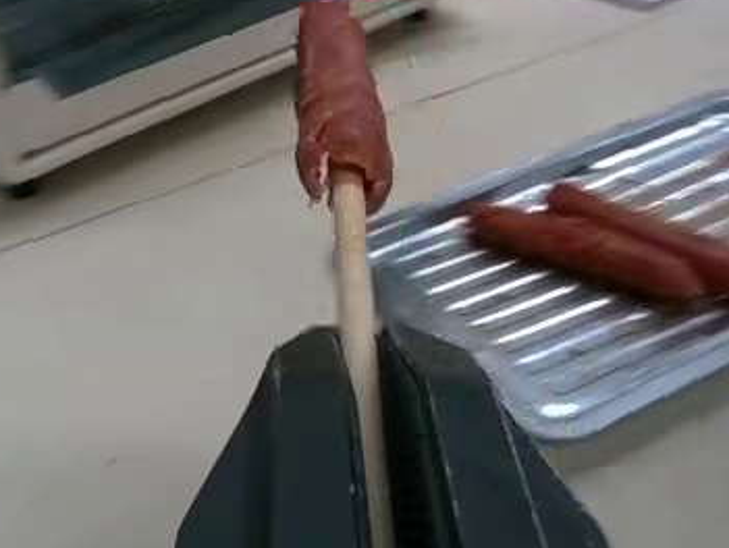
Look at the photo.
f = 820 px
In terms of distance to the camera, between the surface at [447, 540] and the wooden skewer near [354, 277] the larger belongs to the wooden skewer near [354, 277].
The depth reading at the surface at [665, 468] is 9in.
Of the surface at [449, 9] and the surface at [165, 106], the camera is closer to the surface at [165, 106].
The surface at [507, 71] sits 17in from the camera.
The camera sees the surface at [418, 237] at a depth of 12in.
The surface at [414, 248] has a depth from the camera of 12in.
